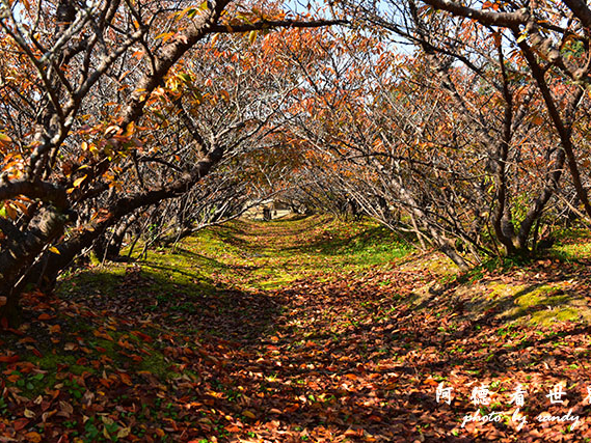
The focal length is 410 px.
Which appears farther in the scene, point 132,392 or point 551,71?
point 551,71

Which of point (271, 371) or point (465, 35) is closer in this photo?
point (271, 371)

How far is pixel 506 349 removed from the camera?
565 centimetres

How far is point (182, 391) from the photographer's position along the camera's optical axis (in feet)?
15.1

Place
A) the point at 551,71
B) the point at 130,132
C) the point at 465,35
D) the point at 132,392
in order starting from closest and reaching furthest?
the point at 130,132 → the point at 132,392 → the point at 551,71 → the point at 465,35

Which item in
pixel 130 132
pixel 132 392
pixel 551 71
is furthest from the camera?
pixel 551 71

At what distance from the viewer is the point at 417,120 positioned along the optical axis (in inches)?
363

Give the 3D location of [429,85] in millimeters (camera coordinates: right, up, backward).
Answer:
(2500, 2541, -7649)

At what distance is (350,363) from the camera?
20.4 ft

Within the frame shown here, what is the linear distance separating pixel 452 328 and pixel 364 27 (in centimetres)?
494

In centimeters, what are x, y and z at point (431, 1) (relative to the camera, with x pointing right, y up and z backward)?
(111, 180, -335)

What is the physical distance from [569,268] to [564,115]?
2.75 metres

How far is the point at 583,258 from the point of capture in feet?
27.1

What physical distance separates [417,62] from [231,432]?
7.24m

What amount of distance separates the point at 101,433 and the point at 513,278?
22.9ft

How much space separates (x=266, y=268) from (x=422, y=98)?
8.01m

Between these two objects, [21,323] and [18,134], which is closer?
[21,323]

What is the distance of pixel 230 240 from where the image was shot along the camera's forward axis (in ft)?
67.9

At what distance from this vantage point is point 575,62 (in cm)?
450

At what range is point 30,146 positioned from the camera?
10.5ft

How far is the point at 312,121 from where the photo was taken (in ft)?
36.9

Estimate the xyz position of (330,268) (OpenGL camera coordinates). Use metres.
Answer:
(1.20, -1.59, -13.91)

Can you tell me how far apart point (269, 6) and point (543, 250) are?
381 inches
